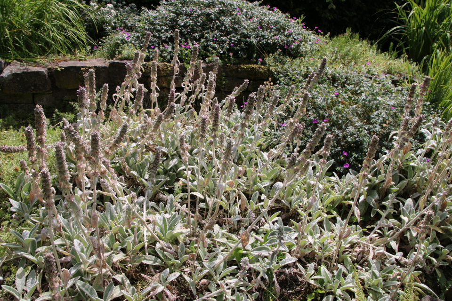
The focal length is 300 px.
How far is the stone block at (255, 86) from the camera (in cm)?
539.1
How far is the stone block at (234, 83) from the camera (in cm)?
532.4
